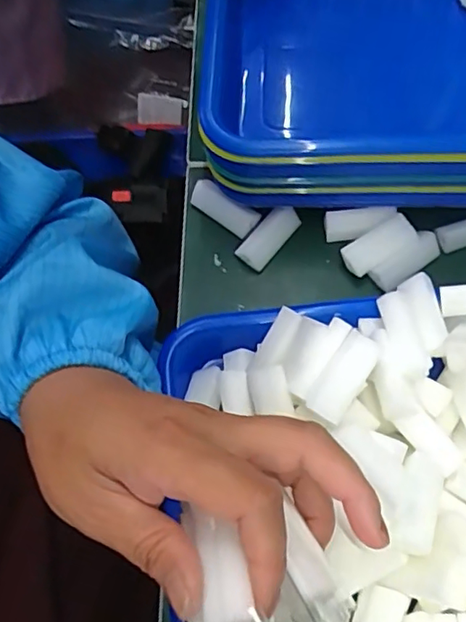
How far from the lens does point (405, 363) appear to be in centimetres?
27.4

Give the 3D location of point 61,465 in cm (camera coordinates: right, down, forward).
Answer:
(-6.3, 5.7, 20.5)

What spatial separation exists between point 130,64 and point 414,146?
83.7 cm

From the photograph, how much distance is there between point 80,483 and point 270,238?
0.21m

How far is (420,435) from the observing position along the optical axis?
27.5 centimetres

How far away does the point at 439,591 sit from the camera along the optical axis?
23.1cm

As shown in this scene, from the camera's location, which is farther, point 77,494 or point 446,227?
point 446,227

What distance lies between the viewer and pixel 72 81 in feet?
3.40

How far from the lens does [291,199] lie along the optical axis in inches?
13.20

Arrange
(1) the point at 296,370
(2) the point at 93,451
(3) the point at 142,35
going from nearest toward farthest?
(2) the point at 93,451, (1) the point at 296,370, (3) the point at 142,35

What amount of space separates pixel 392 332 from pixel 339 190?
92 mm

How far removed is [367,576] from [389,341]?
11.3cm

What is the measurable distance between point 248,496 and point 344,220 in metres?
0.22

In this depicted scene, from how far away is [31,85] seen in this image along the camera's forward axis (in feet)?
2.38

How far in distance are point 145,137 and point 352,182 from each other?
0.52m

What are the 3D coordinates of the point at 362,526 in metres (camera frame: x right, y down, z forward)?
(0.047, 0.077, 0.194)

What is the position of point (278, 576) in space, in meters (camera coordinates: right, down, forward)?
(0.015, 0.086, 0.177)

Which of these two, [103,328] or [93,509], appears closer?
[93,509]

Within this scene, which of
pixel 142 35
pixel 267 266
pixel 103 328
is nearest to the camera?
pixel 103 328

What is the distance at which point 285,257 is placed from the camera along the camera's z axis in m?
0.36

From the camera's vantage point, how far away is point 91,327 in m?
0.26

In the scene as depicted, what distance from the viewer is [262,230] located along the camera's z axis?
35.9cm
